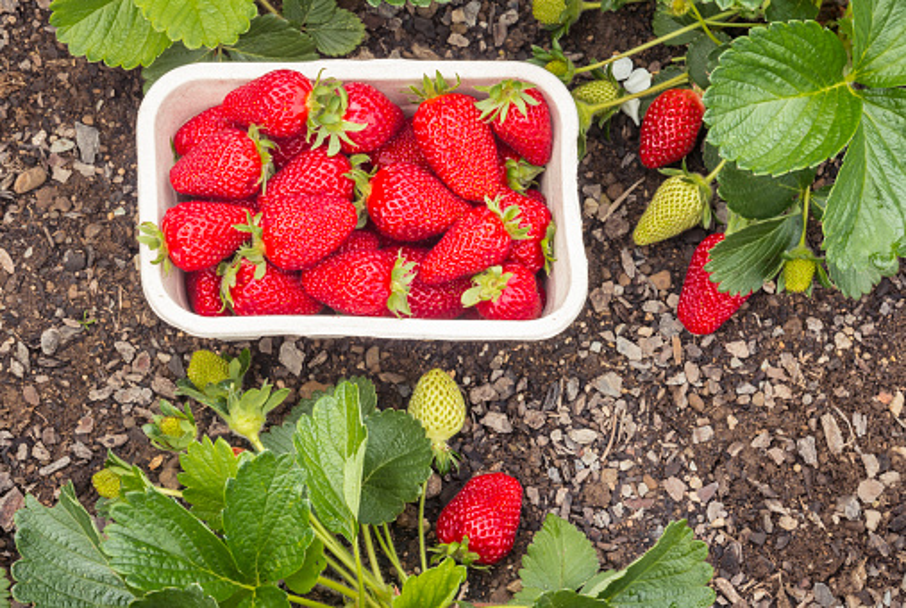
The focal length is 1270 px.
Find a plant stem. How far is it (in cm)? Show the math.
Position in the image: (654, 42)
Opposite edges: (576, 72), (735, 11)
Size in the image = √((735 - 576)² + (72 - 11)²) = 170 px
True size ≈ 7.9 cm
Distance from the camera = focal length × true size / size in the image = 1270 × 7.9 / 170 = 59.0 cm
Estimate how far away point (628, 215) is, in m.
0.614
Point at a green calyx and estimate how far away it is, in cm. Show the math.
Position in the image: (504, 99)
Opposite edges: (476, 106), (533, 88)
Size in the image = √((533 - 476)² + (106 - 88)²) = 60 px
True size ≈ 2.4 cm
Distance from the camera = focal length × true size / size in the image = 1270 × 2.4 / 60 = 50.8 cm
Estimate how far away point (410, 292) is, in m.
0.515
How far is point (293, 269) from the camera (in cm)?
51.5
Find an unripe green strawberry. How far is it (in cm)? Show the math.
Position in the image: (438, 412)
Opposite edges: (433, 369), (445, 471)
Size in the image = √((445 - 433)² + (471 - 369)²) = 103 px
True size ≈ 4.5 cm
Distance from the camera = focal length × true size / size in the image = 1270 × 4.5 / 103 = 55.5 cm
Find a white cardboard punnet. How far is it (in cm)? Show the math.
Position in the image: (394, 84)
Opposite edges: (140, 177), (579, 220)
Size in the image = √((579 - 140)² + (220 - 177)²) = 441 px
True size ≈ 18.1 cm
Distance from the camera = focal length × true size / size in the image = 1270 × 18.1 / 441 = 52.1 cm
